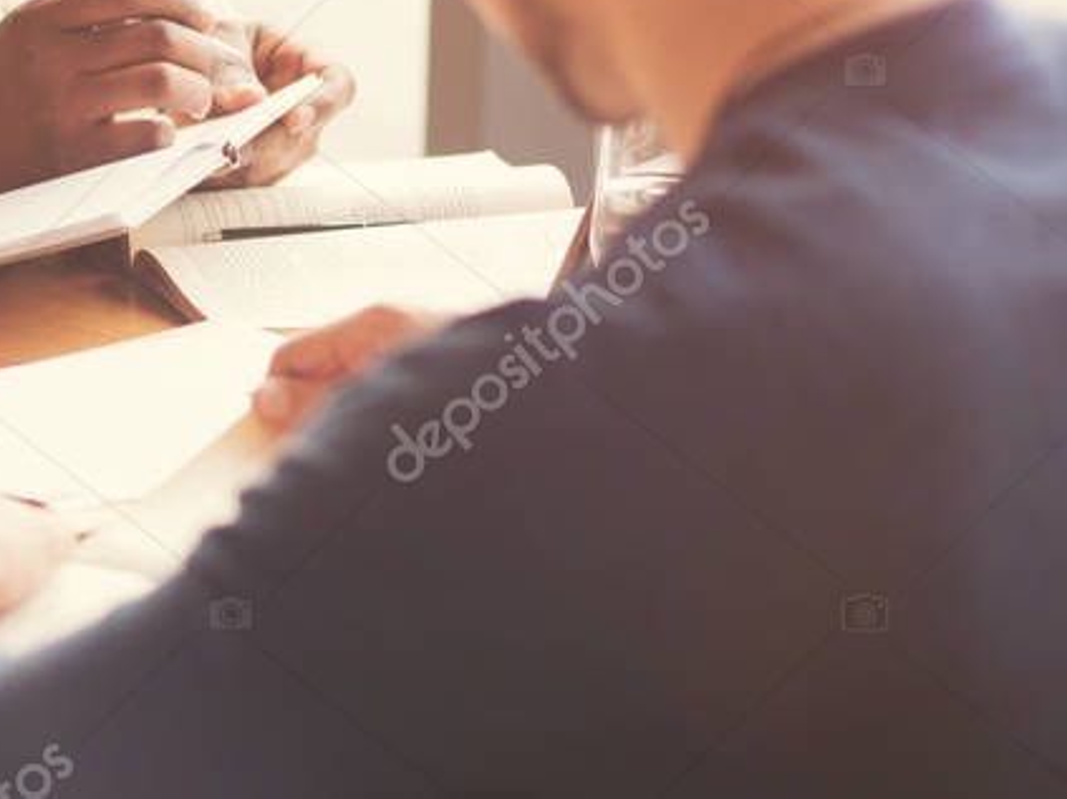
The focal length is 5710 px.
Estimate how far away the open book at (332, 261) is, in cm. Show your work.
Edges: (157, 292), (576, 238)
Physical size ≈ 19.0 cm
Size in pixels = √((576 - 157)² + (292 - 238)²) = 422 px
Depth = focal length × physical size / size in pixels = 5710 × 19.0 / 422 = 257.1 cm
